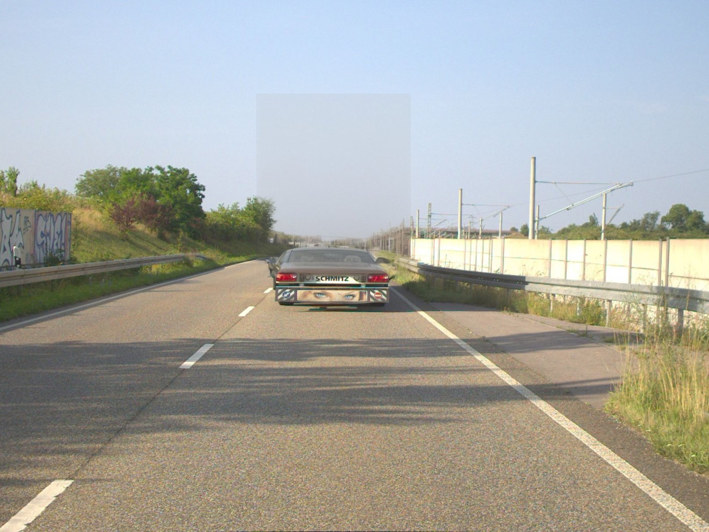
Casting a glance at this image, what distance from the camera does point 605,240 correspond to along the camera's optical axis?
213 feet

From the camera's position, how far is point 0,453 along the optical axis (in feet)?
33.9

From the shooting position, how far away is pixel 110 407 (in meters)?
13.0

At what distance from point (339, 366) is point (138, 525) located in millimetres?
9168

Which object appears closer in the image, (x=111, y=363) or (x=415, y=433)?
(x=415, y=433)

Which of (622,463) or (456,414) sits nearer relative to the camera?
(622,463)

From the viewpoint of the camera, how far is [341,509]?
8269 millimetres

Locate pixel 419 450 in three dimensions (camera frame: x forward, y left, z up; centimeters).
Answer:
(1059, -45, -127)

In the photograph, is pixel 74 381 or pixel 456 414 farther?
pixel 74 381

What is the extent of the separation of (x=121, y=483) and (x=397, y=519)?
6.30ft

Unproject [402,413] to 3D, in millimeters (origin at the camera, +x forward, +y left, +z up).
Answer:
(12751, -403, -1229)

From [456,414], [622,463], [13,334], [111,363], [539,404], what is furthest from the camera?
[13,334]

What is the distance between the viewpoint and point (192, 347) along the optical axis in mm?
19641

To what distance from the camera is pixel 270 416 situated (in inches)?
493

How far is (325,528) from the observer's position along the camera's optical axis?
25.9 ft

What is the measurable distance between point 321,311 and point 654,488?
64.4 feet

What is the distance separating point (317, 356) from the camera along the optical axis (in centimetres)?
1845

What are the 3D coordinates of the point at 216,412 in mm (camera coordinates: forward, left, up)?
(12756, 1155, -1221)

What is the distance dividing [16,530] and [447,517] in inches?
89.2

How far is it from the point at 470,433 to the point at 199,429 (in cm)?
207

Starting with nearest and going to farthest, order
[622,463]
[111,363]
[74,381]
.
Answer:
1. [622,463]
2. [74,381]
3. [111,363]

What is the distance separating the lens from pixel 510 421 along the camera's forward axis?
40.4 ft

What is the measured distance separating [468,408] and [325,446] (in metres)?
2.73
